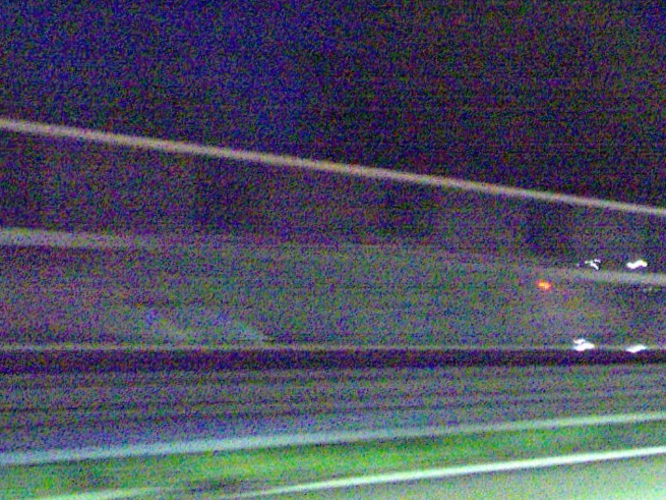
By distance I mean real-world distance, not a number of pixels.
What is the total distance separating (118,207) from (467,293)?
4829mm

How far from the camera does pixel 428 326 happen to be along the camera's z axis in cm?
1354

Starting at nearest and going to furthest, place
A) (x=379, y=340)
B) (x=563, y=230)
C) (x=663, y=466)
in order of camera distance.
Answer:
(x=663, y=466) < (x=379, y=340) < (x=563, y=230)

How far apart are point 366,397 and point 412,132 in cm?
959

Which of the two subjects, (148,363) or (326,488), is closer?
(326,488)

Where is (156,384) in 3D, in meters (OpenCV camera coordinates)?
(-1.60, 1.22, 9.80)

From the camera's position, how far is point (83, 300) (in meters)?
11.3

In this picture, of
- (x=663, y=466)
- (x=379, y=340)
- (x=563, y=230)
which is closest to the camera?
(x=663, y=466)

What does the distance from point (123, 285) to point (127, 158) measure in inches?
53.6

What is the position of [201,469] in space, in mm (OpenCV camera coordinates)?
(-1231, 2051, 10055)

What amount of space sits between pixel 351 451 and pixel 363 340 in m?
2.11

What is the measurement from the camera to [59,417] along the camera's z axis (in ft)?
30.7

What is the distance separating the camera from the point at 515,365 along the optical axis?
46.5 feet

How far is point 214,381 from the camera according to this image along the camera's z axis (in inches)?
401

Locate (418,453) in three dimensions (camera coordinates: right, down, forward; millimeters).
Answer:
(966, 2195, 11254)

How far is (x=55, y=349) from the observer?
11.1 m

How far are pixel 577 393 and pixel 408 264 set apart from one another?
2764 mm

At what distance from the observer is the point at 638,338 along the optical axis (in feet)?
51.4

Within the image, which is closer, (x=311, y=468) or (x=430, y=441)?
(x=311, y=468)

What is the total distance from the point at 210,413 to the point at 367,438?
2.05 meters

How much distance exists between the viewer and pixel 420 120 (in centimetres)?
1916

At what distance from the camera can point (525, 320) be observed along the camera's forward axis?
14.4 metres

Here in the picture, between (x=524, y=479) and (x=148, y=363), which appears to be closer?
(x=524, y=479)
